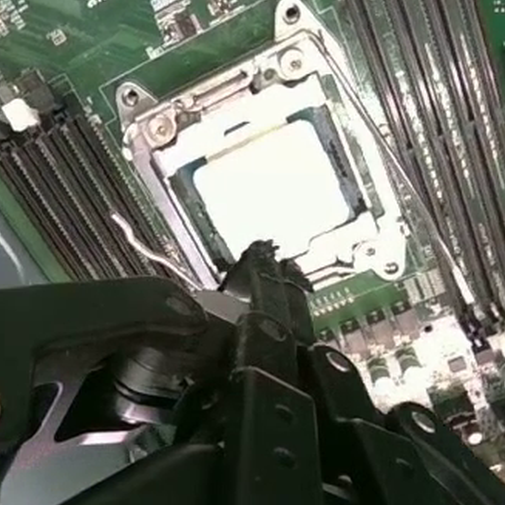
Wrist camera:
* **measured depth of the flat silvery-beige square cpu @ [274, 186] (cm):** 20.3
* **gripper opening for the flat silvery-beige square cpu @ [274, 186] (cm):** 4.3
